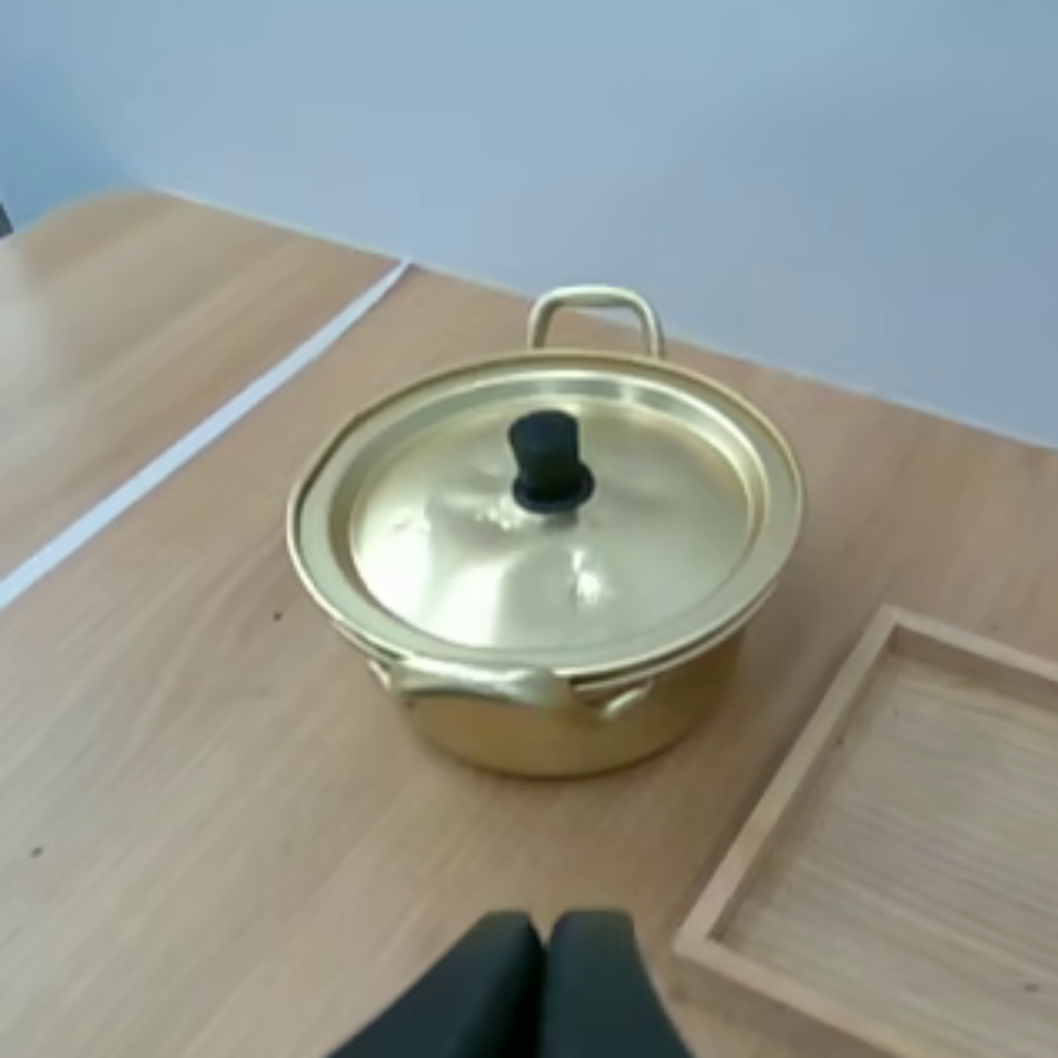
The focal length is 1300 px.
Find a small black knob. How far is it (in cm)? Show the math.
Pixel: (559, 482)
Edges: (545, 410), (556, 513)
Size in the image = √((556 − 545)² + (513 − 410)²) = 104 px
True size ≈ 3.1 cm
Distance = focal length × true size ÷ size in the image = 1300 × 3.1 ÷ 104 = 38.8 cm
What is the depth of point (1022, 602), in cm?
45.0
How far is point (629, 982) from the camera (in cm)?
10.2
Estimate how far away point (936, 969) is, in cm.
35.6
